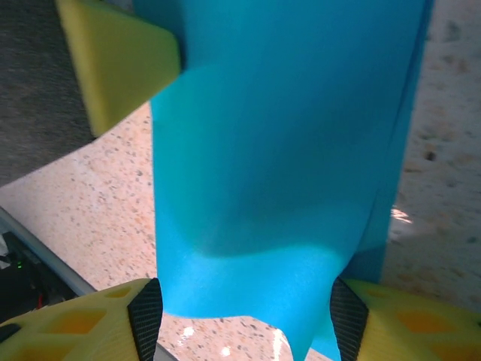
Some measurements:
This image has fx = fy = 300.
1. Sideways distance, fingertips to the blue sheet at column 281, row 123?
0.011 m right
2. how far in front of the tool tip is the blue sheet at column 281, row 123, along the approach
0.020 m
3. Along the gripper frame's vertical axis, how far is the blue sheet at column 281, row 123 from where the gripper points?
0.049 m up
